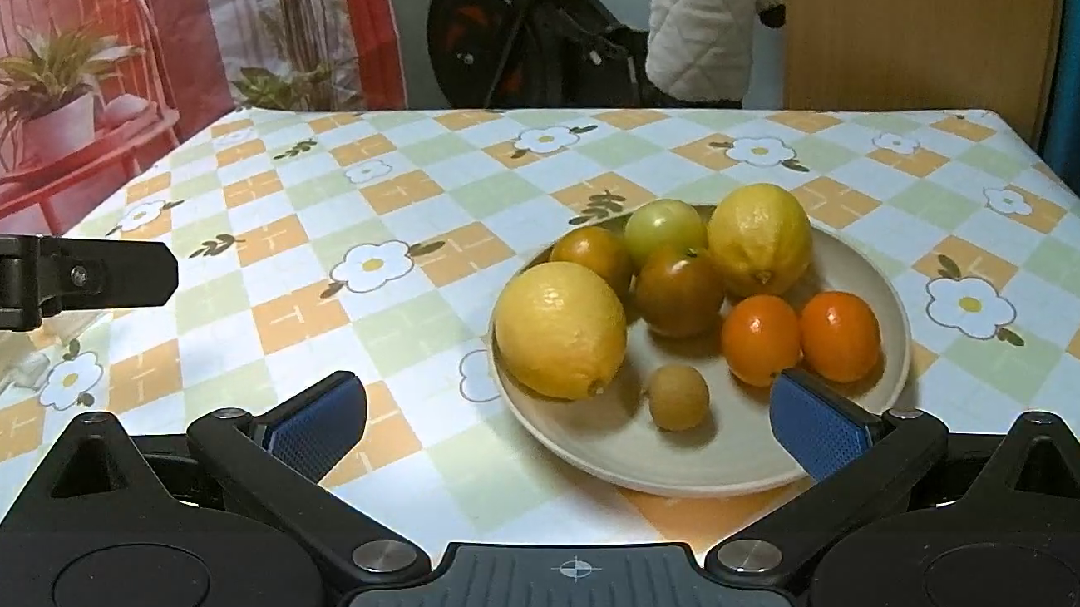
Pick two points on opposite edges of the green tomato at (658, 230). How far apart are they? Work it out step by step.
Real size ≈ 4.2 cm
Opposite edges: (623, 240), (701, 219)
Apparent size = √((701 − 623)² + (240 − 219)²) = 81 px
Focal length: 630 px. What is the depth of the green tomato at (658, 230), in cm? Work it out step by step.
Depth = focal length × real size / apparent size = 630 × 4.2 / 81 = 32.7 cm
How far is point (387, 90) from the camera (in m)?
1.270
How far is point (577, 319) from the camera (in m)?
0.253
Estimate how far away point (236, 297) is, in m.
0.372
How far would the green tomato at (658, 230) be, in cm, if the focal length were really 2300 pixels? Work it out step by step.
Depth = focal length × real size / apparent size = 2300 × 4.2 / 81 = 119.3 cm
